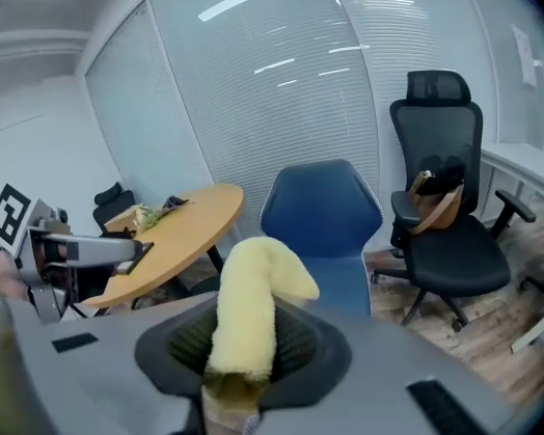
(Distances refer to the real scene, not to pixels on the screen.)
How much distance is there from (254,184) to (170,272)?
2.553 feet

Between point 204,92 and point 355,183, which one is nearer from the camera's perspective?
point 355,183

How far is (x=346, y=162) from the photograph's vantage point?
0.522 metres

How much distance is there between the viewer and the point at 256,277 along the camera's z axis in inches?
3.68

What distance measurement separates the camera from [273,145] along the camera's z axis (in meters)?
0.854

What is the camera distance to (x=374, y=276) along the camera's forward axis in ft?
3.012

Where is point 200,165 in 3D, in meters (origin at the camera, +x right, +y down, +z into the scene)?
(-0.486, -0.361, 0.973)

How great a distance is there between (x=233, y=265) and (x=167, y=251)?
0.420 m

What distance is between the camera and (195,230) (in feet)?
1.549

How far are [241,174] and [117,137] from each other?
1.269 metres

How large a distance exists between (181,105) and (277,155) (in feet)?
2.324

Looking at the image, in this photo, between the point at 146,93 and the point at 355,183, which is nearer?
the point at 355,183

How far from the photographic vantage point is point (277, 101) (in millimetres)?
718

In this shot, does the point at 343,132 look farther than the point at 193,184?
No

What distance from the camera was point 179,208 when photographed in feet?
2.446

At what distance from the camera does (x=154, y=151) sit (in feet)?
3.119

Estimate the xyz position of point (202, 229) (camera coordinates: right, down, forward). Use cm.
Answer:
(-21.9, 4.2, 46.7)

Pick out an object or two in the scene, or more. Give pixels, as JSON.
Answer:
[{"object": "yellow cloth", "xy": [248, 293]}]
